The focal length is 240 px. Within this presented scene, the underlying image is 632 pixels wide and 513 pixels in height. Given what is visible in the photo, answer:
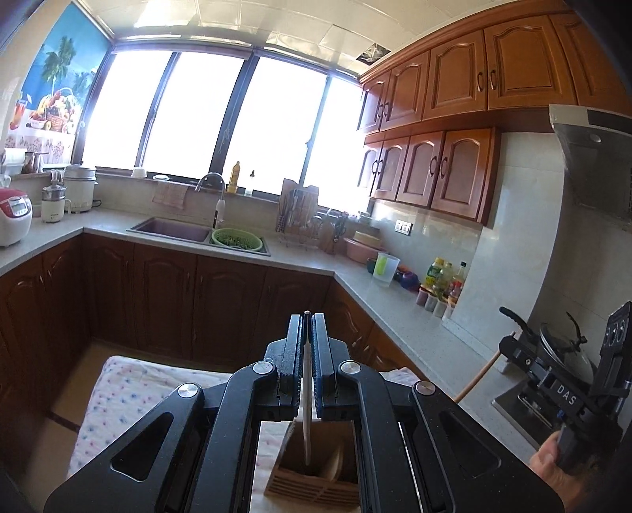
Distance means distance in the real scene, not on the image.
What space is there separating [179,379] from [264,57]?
2.132 m

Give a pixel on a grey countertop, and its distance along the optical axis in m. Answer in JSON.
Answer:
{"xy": [395, 312], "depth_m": 0.940}

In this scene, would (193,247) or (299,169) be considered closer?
(193,247)

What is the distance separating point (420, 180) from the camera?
1.117 metres

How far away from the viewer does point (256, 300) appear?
1256 mm

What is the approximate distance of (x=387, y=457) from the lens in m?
0.038

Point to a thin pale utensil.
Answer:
(306, 418)

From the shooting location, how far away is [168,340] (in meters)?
1.197

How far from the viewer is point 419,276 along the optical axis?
4.526 feet

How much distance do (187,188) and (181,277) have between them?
68.6 cm

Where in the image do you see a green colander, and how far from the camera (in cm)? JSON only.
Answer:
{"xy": [237, 239], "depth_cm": 136.9}

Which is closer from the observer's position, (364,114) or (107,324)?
(107,324)

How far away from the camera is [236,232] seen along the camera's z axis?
1.417 m

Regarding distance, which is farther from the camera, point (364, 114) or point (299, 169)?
point (299, 169)

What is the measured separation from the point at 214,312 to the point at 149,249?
47.6 centimetres

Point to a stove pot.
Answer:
(561,347)

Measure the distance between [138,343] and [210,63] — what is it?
2102 mm

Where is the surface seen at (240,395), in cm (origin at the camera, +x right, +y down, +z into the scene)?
(-1.8, 4.0, 6.1)

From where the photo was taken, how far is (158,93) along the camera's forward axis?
1.323 m

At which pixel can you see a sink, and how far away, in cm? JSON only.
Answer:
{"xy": [174, 229], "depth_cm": 139.0}

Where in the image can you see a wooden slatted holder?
[316, 480]

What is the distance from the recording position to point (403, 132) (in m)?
1.203

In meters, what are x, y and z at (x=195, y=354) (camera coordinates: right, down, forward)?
(-0.643, 0.568, 1.267)
